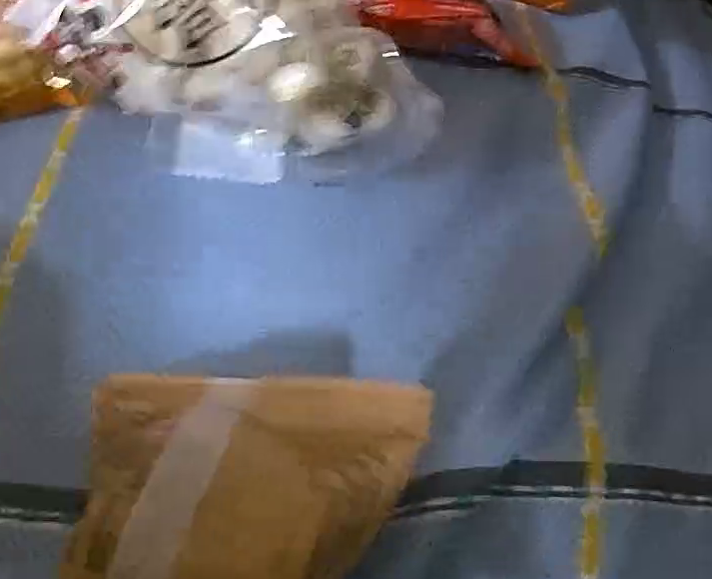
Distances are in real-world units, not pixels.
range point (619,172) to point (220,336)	15 cm
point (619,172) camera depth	20 cm
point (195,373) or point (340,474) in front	point (340,474)
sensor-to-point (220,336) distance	14 cm
